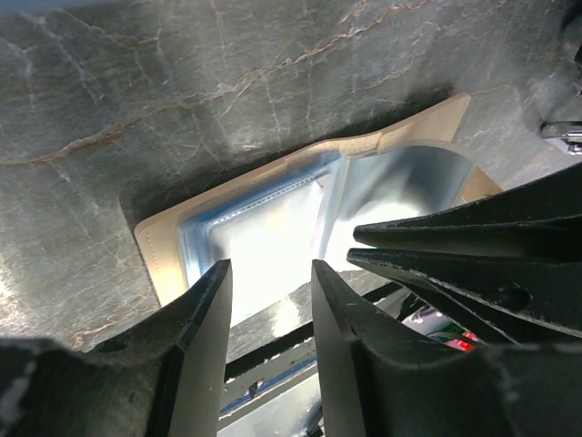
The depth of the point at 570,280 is 0.11 m.
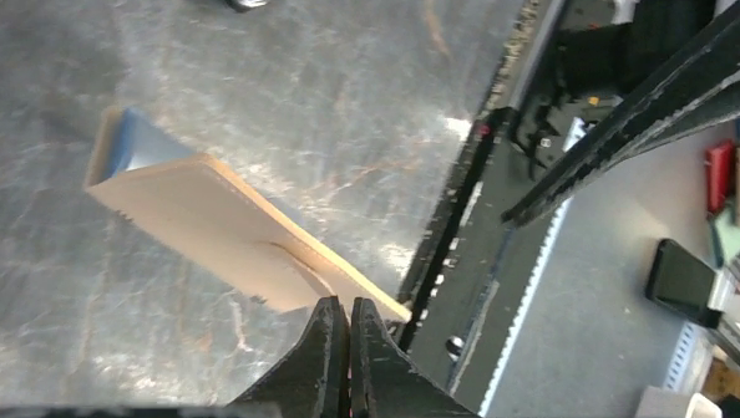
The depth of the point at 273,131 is 0.37 m.
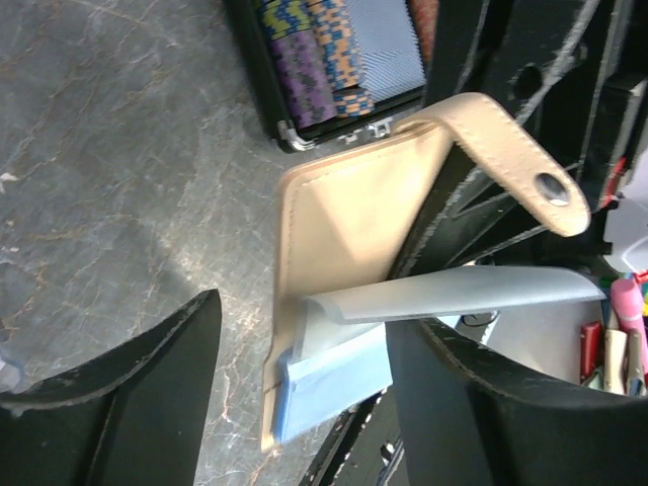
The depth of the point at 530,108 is 0.13 m.
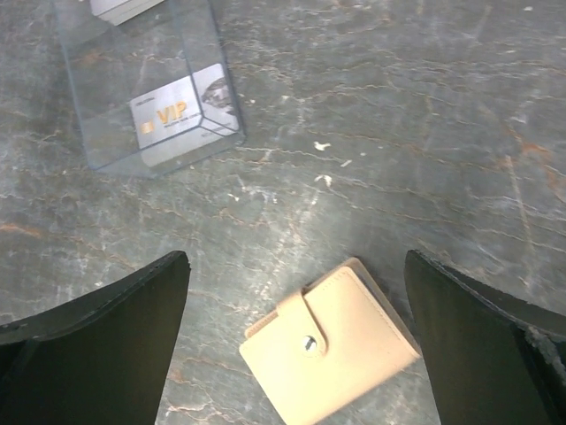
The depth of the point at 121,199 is 0.33 m.
